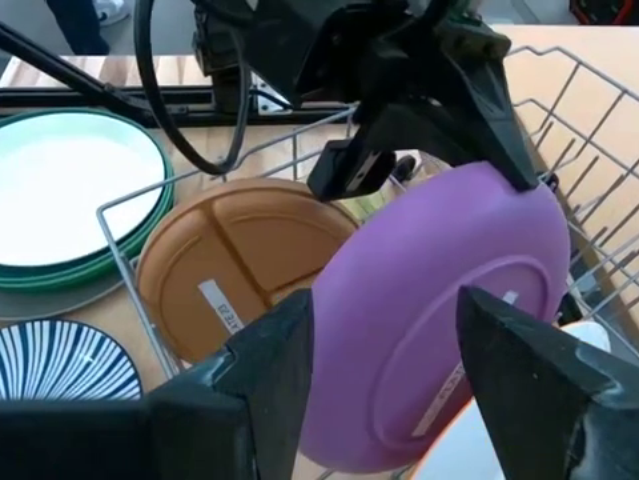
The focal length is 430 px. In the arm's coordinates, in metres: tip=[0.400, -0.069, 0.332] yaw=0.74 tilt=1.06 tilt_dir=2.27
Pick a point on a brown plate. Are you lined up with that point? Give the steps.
Brown plate: pixel (241, 247)
Where the gripper would land if lowered vertically: (346, 436)
Gap right in the picture ≈ -0.070 m
Gap up in the picture ≈ 0.133 m
Picture right, in the arm's axes = (cos(yaw), sin(yaw)) = (cos(0.74), sin(0.74)) = (0.738, 0.674)
Picture up, in the arm's axes = (-sin(yaw), cos(yaw)) = (-0.674, 0.738)
Move = gap right × picture right + gap up × picture up = -0.070 × (0.738, 0.674) + 0.133 × (-0.674, 0.738) = (-0.141, 0.051) m
Target = tip + move = (0.400, -0.069) + (-0.141, 0.051) = (0.259, -0.018) m
Length of the move = √((-0.141)² + 0.051²) = 0.150 m
Lined up (within 0.02 m)? 0.150 ≥ 0.02, so no
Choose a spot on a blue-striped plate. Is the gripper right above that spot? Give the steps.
Blue-striped plate: pixel (43, 359)
Where the gripper would land if lowered vertically: (346, 436)
Gap right in the picture ≈ -0.274 m
Gap up in the picture ≈ 0.116 m
Picture right, in the arm's axes = (cos(yaw), sin(yaw)) = (cos(0.74), sin(0.74)) = (0.738, 0.674)
Picture up, in the arm's axes = (-sin(yaw), cos(yaw)) = (-0.674, 0.738)
Move = gap right × picture right + gap up × picture up = -0.274 × (0.738, 0.674) + 0.116 × (-0.674, 0.738) = (-0.280, -0.099) m
Target = tip + move = (0.400, -0.069) + (-0.280, -0.099) = (0.120, -0.168) m
Length of the move = √((-0.280)² + (-0.099)²) = 0.297 m
Lined up (within 0.02 m)? 0.297 ≥ 0.02, so no
